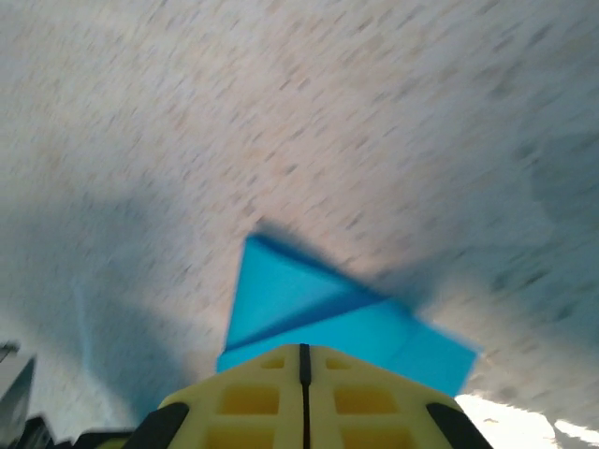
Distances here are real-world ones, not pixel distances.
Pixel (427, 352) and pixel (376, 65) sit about 9.3 cm from each other.
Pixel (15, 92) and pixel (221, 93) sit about 25.5 cm from each other.
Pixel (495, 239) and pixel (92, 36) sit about 24.8 cm from each other.
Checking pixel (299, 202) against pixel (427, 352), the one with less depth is pixel (427, 352).
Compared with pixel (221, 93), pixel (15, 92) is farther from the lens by 14.3 cm.
